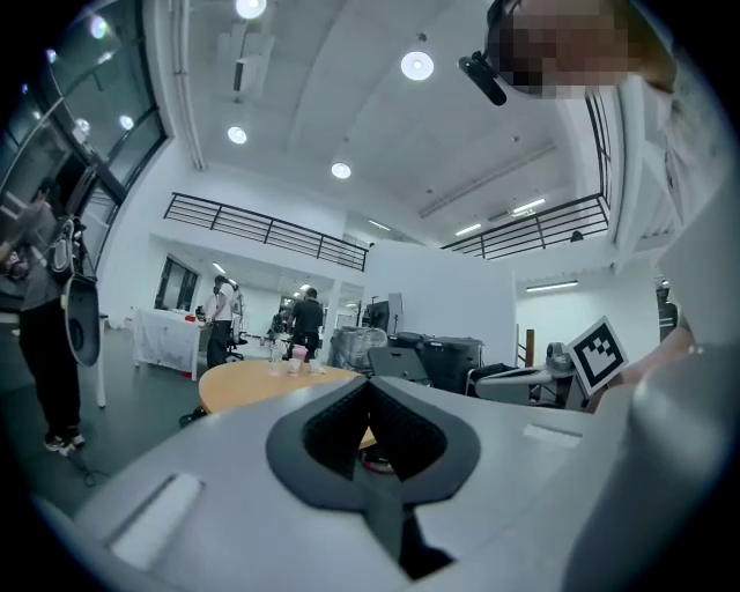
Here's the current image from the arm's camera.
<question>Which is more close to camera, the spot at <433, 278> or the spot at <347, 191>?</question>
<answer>the spot at <433, 278></answer>
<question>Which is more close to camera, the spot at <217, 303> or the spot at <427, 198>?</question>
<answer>the spot at <217, 303></answer>
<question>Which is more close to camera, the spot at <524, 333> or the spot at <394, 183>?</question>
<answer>the spot at <524, 333></answer>
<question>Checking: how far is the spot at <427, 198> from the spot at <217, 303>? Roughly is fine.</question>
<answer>About 7.4 m, straight-line.</answer>
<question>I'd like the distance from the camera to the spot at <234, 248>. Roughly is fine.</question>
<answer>It's roughly 3.7 m from the lens.</answer>
